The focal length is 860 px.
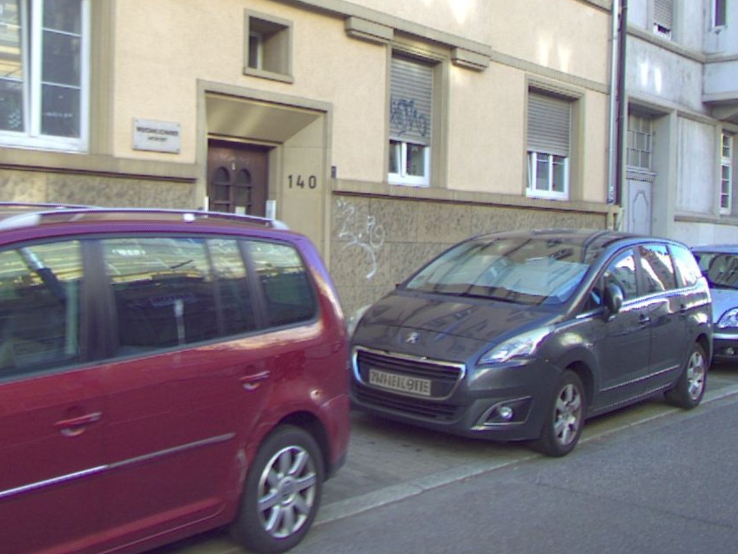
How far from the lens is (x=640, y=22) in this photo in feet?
56.2

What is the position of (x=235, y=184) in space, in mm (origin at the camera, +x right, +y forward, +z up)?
(-1703, 10960, 1142)

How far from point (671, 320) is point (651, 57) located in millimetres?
10742

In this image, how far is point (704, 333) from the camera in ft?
30.7

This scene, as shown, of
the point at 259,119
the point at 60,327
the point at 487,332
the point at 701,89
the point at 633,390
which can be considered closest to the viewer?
the point at 60,327

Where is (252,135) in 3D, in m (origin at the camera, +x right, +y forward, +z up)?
(-1.35, 9.98, 1.59)

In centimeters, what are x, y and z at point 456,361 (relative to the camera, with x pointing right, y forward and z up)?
(60, 652, -58)

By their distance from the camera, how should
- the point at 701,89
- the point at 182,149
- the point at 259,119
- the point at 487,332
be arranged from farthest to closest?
the point at 701,89, the point at 259,119, the point at 182,149, the point at 487,332

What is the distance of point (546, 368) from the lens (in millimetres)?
6481

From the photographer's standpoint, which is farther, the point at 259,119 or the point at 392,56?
the point at 392,56

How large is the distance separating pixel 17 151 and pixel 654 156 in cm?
1493

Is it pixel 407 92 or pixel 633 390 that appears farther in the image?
pixel 407 92

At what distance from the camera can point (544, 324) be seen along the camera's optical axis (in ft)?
21.9

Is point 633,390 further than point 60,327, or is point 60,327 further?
point 633,390

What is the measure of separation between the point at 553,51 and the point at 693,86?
595cm

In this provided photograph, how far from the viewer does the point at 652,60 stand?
1778 cm

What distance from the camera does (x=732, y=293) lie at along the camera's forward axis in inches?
453

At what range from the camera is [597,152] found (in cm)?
1615

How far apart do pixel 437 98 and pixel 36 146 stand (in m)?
6.67

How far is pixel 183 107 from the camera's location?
339 inches

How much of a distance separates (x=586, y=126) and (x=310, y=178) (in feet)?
23.1

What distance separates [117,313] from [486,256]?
4.99m

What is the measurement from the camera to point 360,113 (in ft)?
35.8
